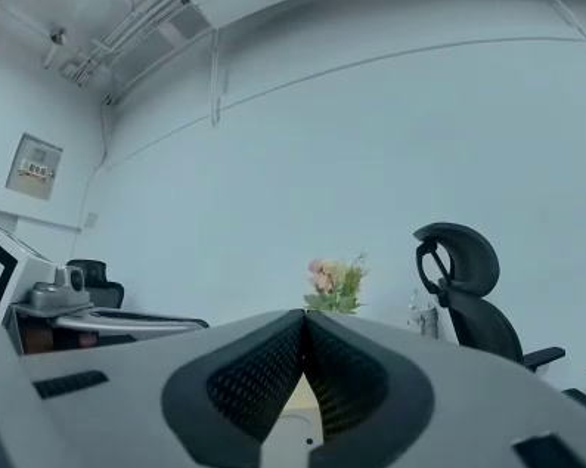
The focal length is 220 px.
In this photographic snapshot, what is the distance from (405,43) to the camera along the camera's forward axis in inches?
34.41

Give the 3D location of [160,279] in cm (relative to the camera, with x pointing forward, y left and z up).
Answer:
(134.1, 85.3, -31.0)

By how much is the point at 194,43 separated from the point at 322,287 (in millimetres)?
2316

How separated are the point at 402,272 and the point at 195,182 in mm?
1239

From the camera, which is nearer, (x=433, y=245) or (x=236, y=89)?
(x=433, y=245)

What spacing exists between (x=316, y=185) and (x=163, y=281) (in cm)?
112.3

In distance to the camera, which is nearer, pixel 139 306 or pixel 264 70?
pixel 264 70

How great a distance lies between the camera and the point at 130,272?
149.4cm

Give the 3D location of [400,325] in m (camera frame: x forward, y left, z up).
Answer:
(0.780, -0.404, -0.361)

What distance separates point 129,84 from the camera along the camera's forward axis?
1.817 meters

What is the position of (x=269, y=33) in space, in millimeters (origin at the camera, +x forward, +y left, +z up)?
(1299, 212, 1524)

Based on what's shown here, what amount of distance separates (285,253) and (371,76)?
1006 millimetres

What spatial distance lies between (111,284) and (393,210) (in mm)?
1690

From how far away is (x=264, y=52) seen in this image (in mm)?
1274

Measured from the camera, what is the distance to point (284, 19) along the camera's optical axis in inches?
50.05

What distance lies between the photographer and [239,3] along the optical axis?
105.6 centimetres

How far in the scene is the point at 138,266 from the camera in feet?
4.794

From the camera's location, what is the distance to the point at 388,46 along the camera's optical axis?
0.912 m

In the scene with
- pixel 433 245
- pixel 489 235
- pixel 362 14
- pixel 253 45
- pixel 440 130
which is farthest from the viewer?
pixel 253 45

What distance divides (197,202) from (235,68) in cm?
104.4

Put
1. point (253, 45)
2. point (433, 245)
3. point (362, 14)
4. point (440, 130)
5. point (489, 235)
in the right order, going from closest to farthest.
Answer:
point (433, 245)
point (489, 235)
point (440, 130)
point (362, 14)
point (253, 45)

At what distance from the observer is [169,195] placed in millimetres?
1406

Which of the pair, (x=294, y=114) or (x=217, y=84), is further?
(x=217, y=84)
